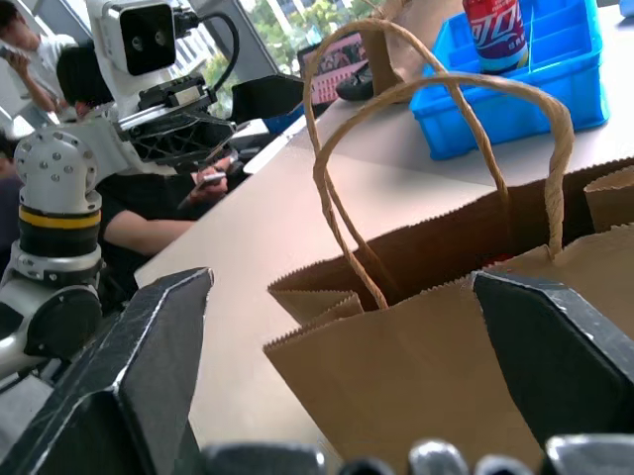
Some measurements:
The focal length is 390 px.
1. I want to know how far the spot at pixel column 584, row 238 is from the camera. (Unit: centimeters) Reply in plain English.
Close to 15.3cm.
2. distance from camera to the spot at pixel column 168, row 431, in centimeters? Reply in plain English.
It's about 6.8cm away.
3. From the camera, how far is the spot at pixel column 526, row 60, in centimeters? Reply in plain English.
Somewhere near 46.8cm.
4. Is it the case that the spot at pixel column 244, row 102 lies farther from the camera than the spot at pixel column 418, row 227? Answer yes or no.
yes
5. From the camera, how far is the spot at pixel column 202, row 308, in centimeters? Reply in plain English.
Maybe 9.5cm.
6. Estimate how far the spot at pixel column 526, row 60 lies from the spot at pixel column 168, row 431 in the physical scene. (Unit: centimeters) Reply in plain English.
About 55.1cm apart.
